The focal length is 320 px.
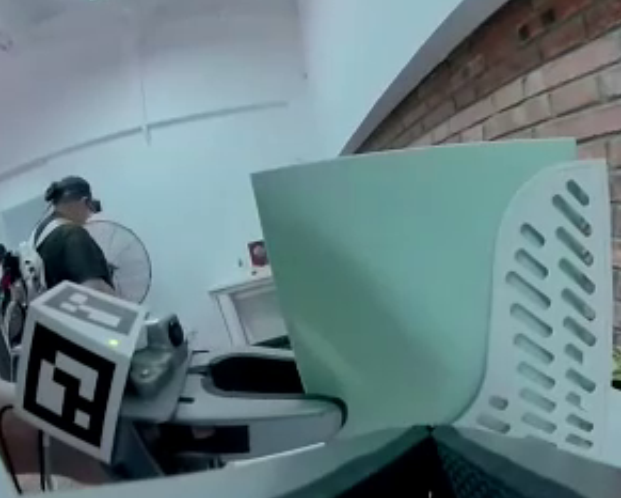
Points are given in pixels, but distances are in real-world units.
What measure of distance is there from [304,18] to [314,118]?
87.6cm

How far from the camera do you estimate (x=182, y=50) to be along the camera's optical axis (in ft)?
9.34

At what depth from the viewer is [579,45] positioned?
1.242ft

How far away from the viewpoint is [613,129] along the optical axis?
0.35m

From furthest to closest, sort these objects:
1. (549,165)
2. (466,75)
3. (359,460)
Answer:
(466,75)
(549,165)
(359,460)

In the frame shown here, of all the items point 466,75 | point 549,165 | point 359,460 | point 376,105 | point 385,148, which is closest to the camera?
point 359,460

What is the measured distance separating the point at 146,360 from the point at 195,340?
9.987 feet

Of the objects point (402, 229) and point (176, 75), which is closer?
point (402, 229)

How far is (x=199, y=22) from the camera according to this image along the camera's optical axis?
9.283ft

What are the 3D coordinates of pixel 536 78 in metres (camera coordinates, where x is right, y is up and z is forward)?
(0.418, 0.361, 0.500)

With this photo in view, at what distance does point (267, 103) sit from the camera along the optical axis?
2.91 m

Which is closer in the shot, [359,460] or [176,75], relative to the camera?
[359,460]

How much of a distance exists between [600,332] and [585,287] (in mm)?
47

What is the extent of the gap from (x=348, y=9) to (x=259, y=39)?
1.92m

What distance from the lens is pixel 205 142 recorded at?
9.559 feet

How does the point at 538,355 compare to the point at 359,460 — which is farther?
the point at 538,355

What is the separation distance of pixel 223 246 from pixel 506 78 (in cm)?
266.5

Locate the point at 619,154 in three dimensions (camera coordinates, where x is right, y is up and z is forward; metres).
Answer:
(0.467, 0.166, 0.345)

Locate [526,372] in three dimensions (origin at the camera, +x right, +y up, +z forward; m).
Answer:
(0.155, -0.095, 0.194)

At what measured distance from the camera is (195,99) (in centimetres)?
288.5

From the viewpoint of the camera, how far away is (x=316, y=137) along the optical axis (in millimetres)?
2912

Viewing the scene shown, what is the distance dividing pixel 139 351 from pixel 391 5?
1.04 meters

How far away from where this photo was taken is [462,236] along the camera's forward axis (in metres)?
0.19
